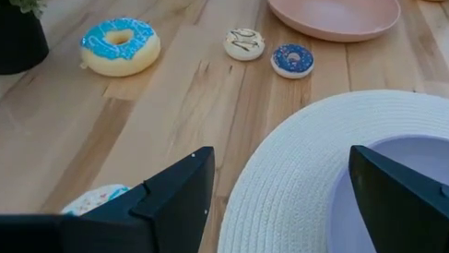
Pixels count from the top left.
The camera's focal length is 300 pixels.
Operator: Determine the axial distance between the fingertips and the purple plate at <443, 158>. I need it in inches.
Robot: roughly 5.2 in
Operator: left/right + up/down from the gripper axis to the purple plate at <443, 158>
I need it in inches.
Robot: right 5.9 in and down 2.9 in
